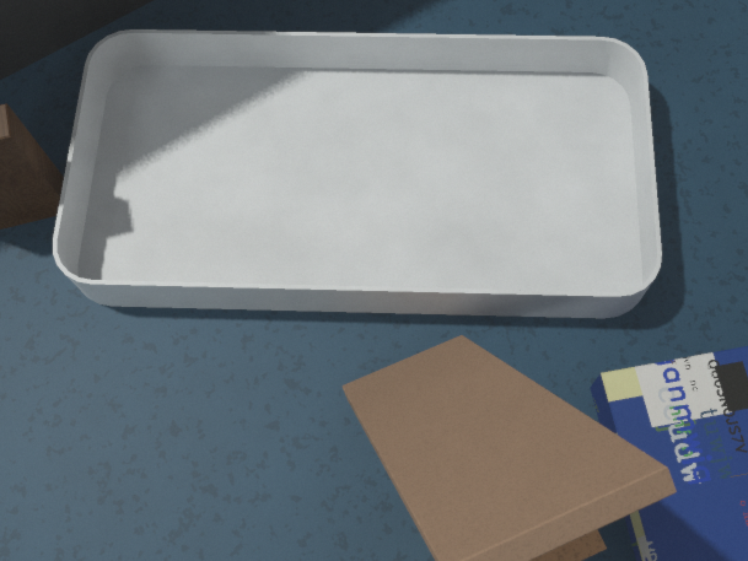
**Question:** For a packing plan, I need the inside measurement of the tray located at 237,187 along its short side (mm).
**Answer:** 160 mm

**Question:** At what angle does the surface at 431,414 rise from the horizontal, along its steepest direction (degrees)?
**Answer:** 61 degrees

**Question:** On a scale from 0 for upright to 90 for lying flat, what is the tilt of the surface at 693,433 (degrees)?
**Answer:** 90 degrees

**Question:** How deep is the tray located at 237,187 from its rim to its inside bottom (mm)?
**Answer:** 34 mm

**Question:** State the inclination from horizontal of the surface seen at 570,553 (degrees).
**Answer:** 0 degrees

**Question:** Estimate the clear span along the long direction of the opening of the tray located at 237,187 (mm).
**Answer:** 328 mm

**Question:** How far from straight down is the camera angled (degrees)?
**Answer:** 21 degrees

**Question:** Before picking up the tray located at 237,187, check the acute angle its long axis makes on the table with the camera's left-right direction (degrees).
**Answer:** 2 degrees

